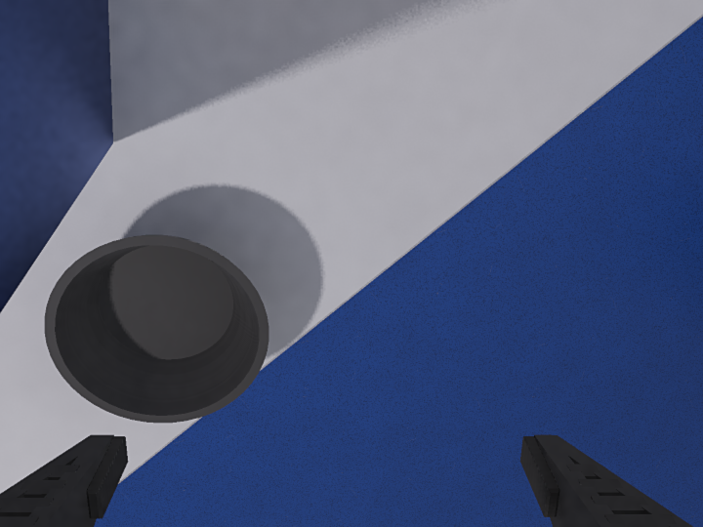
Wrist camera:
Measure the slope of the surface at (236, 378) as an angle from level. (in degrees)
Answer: 67 degrees.
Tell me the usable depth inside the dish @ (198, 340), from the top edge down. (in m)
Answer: 0.031 m.
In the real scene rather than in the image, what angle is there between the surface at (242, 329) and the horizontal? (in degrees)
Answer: 65 degrees.
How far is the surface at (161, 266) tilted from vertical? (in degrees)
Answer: 90 degrees.
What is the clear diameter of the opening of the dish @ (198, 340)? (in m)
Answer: 0.095 m.
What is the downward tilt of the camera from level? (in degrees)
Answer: 63 degrees.
